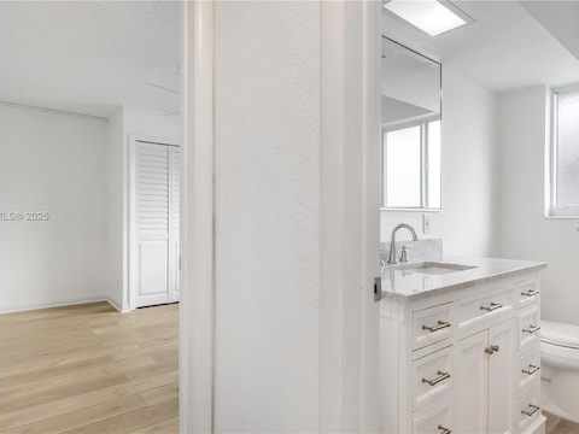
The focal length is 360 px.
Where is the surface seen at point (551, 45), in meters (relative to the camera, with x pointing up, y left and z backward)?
(1.00, -1.53, -2.15)

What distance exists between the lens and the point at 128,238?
3.85m

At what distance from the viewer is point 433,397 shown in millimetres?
1302

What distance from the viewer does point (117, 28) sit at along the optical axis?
7.25 ft

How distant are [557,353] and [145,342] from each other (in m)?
2.87

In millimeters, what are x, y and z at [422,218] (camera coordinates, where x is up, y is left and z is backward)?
(-11, -846, -2325)

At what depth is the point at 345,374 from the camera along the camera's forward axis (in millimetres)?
809

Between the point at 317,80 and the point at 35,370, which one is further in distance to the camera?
the point at 35,370

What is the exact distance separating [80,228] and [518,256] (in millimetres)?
4407

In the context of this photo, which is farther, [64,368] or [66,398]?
[64,368]

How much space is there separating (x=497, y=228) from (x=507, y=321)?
4.97 feet

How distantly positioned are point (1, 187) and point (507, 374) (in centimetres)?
453

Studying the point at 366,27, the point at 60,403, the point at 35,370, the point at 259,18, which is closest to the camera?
the point at 366,27

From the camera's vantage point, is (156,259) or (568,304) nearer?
(568,304)

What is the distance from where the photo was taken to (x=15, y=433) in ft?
5.74

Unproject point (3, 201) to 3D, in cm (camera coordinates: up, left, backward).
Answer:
(16, 298, -366)

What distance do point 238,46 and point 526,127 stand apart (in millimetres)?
2584

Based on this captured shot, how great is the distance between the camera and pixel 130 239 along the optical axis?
386 centimetres

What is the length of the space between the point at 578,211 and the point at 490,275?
1681 mm

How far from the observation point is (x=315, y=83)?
0.87m

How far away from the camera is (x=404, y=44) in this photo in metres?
2.15

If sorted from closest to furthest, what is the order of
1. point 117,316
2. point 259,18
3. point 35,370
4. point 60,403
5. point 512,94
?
point 259,18
point 60,403
point 35,370
point 512,94
point 117,316

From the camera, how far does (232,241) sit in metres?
1.15
